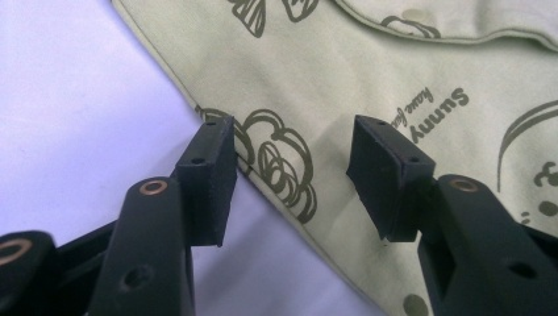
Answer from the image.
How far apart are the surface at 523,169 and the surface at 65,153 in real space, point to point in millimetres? 179 mm
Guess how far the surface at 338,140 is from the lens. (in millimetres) 109 mm
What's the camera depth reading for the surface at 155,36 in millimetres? 113 mm
